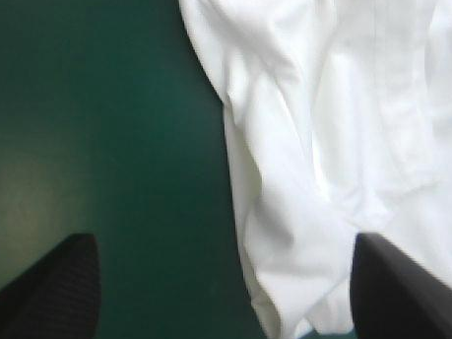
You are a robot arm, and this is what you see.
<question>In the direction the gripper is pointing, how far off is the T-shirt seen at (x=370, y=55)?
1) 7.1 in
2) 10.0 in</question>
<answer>1</answer>
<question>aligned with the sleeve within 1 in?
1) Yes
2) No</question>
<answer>2</answer>
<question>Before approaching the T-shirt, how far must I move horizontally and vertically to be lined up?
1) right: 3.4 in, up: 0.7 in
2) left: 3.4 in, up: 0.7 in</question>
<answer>1</answer>
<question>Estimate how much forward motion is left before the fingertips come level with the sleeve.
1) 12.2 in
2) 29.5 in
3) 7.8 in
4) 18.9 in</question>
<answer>3</answer>
